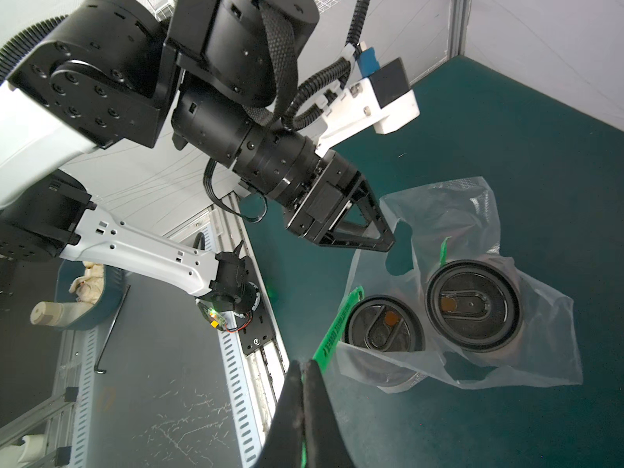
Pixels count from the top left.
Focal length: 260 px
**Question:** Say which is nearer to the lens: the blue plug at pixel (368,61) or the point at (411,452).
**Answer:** Should be the blue plug at pixel (368,61).

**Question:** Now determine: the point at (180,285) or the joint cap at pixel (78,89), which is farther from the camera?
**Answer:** The point at (180,285), it's more distant.

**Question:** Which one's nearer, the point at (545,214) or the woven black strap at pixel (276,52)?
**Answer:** Should be the woven black strap at pixel (276,52).

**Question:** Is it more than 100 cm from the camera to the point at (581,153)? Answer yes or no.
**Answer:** No

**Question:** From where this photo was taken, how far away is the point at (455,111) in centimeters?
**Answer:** 65.1 cm from the camera.

